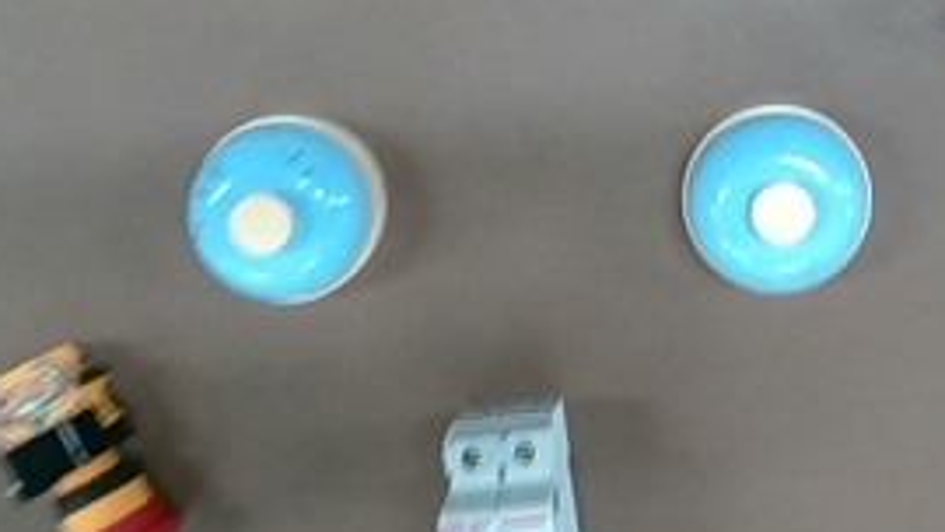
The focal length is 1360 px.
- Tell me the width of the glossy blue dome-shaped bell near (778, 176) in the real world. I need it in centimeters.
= 6.0
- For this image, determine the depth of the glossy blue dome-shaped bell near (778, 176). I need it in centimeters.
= 42.9
